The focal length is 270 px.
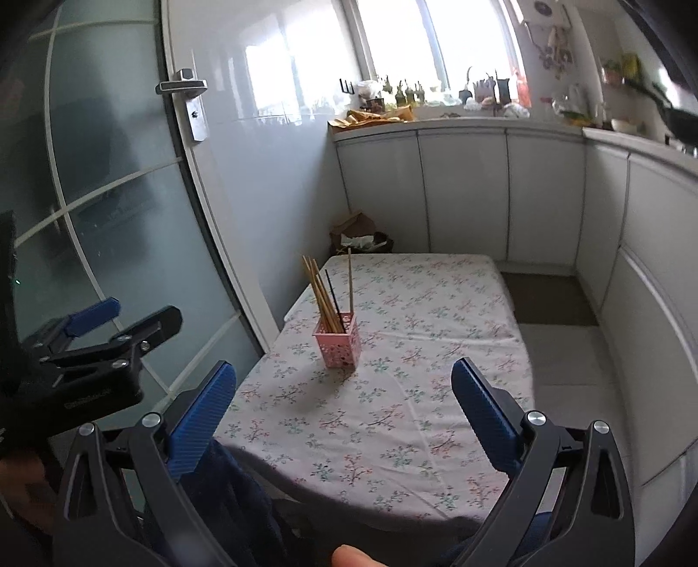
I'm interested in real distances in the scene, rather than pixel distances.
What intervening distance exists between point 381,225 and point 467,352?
3.121 ft

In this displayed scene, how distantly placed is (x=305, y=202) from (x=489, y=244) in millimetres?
879

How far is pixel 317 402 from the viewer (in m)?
0.493

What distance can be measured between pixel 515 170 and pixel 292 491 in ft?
4.338

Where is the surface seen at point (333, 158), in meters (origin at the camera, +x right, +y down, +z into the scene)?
(-0.051, -0.625, 1.186)

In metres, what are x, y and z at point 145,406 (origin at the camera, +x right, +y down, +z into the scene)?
(-0.363, 0.214, 0.356)

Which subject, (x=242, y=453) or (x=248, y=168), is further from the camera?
(x=248, y=168)

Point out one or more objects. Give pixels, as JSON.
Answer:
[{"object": "glass door", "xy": [109, 196]}]

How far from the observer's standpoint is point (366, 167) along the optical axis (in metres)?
1.201

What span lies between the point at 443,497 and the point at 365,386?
0.892 feet

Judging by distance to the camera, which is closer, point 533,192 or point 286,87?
point 286,87

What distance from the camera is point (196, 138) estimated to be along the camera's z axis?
411 mm

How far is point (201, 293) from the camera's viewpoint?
50.2 centimetres

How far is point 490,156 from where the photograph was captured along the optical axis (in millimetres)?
933

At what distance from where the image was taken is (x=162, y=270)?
413mm

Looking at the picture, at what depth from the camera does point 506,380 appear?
428mm

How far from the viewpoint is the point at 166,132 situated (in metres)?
0.361

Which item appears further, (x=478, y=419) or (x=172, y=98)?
(x=172, y=98)
